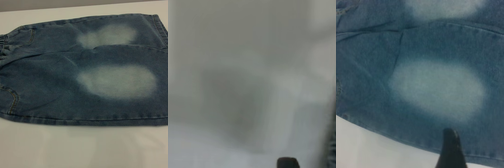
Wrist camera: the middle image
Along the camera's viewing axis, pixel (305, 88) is 14.4cm out.
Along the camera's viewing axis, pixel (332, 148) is 15.4cm out.
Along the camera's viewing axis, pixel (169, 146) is 13.7cm out.
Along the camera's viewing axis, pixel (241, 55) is 13.4cm out.
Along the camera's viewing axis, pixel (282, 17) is 13.3cm out.
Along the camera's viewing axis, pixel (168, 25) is 12.4cm out.
